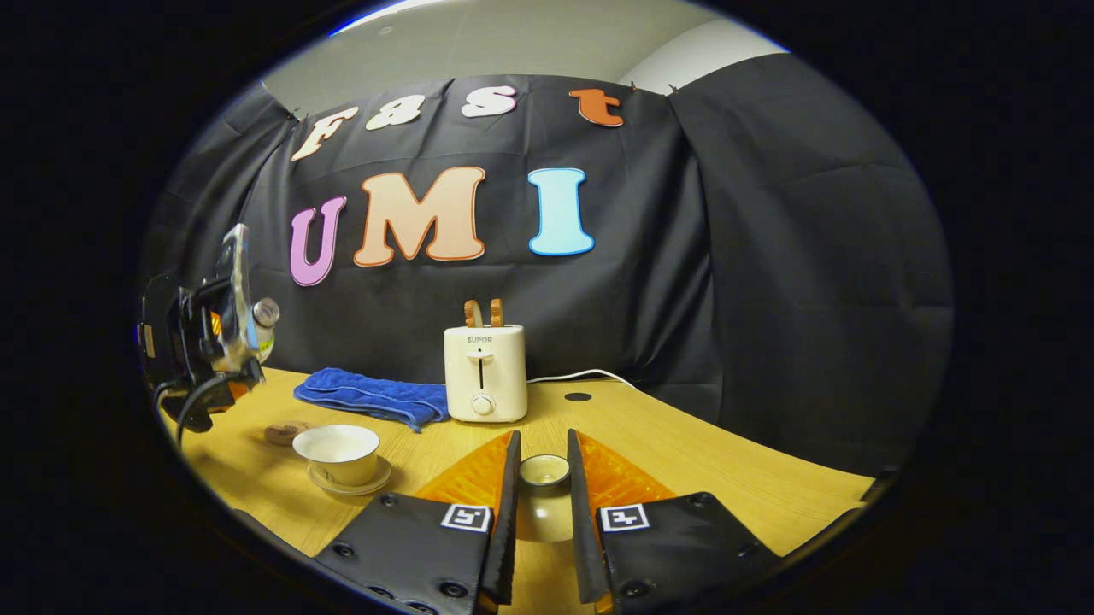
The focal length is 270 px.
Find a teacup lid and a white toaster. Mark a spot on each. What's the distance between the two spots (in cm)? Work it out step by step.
Teacup lid: at (544, 503), depth ≈ 9.3 cm
White toaster: at (481, 371), depth ≈ 40.3 cm
Offset across the image ≈ 9.6 cm
Depth offset = 40.3 - 9.3 = 31.0 cm
Distance = √(offset across the image² + depth offset²) = √(9.6² + 31.0²) = 32.5 cm
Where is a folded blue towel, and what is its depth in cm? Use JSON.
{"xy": [371, 398], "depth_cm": 39.8}
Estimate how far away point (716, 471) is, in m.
0.204
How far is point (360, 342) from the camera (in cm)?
68.9
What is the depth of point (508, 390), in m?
0.411
